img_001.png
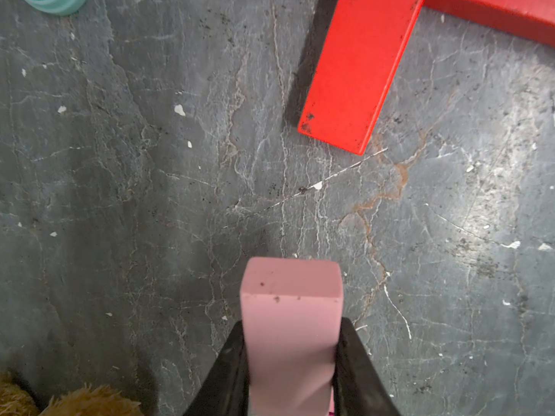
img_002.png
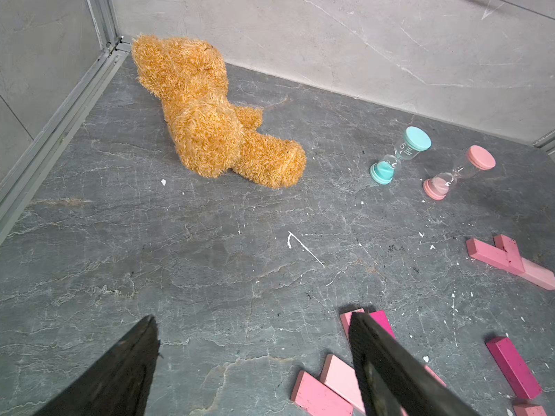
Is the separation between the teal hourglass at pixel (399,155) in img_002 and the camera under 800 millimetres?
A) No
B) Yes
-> B
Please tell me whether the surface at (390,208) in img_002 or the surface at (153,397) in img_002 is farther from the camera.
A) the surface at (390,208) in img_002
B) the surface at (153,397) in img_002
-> A
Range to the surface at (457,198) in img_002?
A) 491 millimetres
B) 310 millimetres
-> A
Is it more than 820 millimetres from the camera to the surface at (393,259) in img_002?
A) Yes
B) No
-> B
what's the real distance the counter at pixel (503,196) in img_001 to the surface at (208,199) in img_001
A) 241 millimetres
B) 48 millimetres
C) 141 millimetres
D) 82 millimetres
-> C
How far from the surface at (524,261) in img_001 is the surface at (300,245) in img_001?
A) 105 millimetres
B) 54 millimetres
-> A
